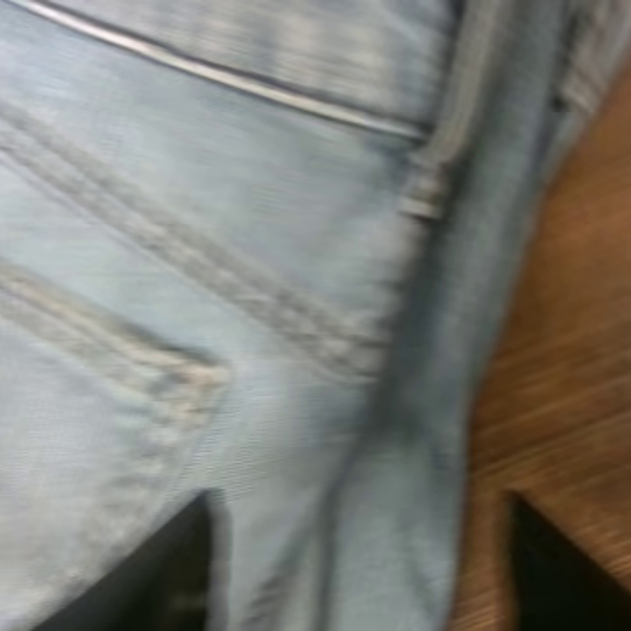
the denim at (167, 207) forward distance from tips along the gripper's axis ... 0.095 m
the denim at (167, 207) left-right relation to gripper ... left
